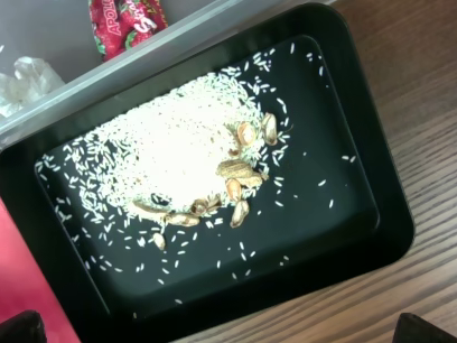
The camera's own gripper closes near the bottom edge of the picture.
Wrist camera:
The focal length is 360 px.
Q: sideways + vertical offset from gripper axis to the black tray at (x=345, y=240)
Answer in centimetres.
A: It's 10.3 centimetres to the right and 8.5 centimetres down in the gripper's frame.
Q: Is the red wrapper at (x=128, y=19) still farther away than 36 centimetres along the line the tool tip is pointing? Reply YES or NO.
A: NO
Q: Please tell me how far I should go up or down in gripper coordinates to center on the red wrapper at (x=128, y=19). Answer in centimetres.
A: Shift 7.9 centimetres up.
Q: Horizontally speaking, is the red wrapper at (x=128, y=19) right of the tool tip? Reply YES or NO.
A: NO
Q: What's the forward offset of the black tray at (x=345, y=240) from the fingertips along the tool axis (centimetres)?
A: Approx. 18.4 centimetres.
